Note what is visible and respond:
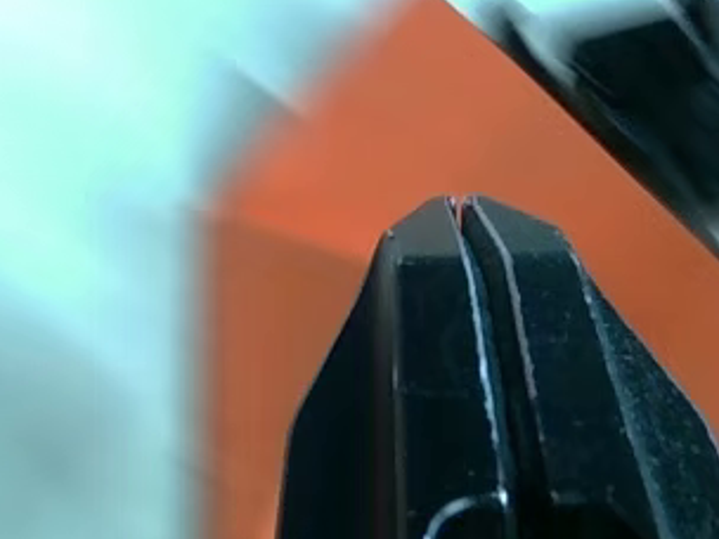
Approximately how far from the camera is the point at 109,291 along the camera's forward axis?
20.0 centimetres

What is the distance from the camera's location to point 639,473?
63mm

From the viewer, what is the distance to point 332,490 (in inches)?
2.55

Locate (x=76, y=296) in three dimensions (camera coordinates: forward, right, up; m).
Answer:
(0.196, -0.058, -0.005)

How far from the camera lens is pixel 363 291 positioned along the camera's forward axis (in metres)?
0.084

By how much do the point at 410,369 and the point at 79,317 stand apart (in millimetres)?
139

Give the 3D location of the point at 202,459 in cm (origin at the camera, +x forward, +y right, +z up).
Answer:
(18.5, -3.0, -3.6)

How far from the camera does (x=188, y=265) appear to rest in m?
0.211

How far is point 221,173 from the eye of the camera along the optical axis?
23.1 centimetres

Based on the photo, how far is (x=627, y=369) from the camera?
0.234 feet

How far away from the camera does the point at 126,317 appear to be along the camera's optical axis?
19.8cm

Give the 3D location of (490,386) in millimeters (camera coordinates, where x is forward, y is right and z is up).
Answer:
(68, 9, -8)

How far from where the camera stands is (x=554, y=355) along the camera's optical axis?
0.226ft
